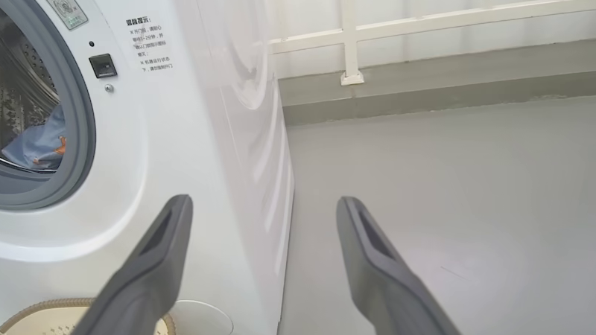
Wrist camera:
camera-to-spot at [35, 115] distance: 61.0 centimeters
the spot at [394, 179] camera depth: 90.8 centimeters
the spot at [581, 60] rearward offset from the spot at [100, 97]: 80.0 centimeters
d_depth(the spot at [396, 16], the spot at [25, 144]): 70.4 centimeters
distance camera to the spot at [300, 287]: 66.4 centimeters
range the spot at [300, 287] to the spot at [35, 115]: 57.9 centimeters
